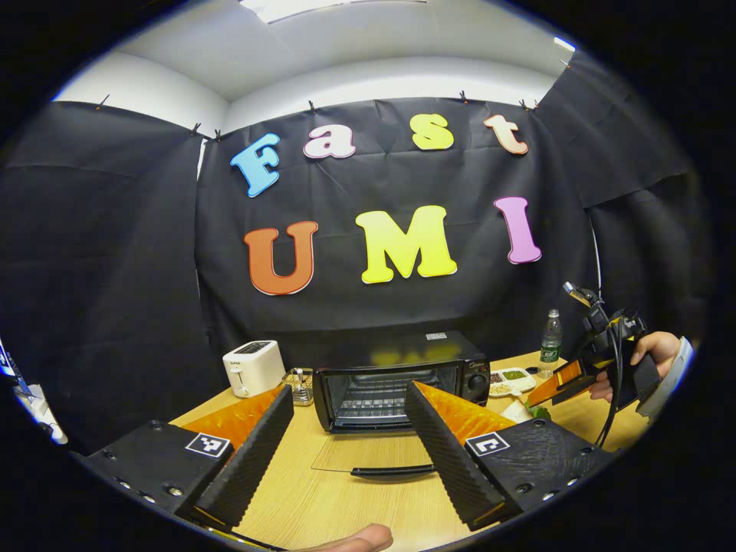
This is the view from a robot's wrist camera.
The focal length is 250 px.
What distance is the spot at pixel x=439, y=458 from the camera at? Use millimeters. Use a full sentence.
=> The camera is separated from the spot at pixel x=439, y=458 by 75 millimeters.
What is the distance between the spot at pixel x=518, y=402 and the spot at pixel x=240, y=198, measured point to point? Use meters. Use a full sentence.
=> The distance of the spot at pixel x=518, y=402 from the spot at pixel x=240, y=198 is about 1.277 meters.
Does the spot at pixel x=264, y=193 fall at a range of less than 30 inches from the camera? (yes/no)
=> No.
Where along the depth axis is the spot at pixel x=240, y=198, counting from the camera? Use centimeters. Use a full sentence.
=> The z-distance from the camera to the spot at pixel x=240, y=198 is 94.2 centimeters.
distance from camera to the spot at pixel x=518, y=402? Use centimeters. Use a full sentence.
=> The spot at pixel x=518, y=402 has a depth from the camera of 40.7 centimeters.
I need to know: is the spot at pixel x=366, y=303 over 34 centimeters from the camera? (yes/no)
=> Yes.
